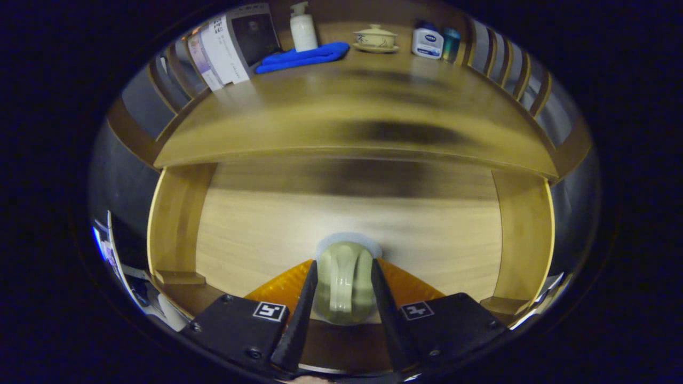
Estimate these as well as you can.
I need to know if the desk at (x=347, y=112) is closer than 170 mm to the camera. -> Yep.
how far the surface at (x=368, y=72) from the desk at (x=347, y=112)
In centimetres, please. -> 10.2 cm.
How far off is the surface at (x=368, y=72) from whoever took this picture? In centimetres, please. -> 15.0 cm.
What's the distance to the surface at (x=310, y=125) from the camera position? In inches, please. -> 4.4 in.
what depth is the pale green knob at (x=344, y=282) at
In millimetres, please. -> 111 mm.
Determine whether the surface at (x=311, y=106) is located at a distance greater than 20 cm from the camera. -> Nope.
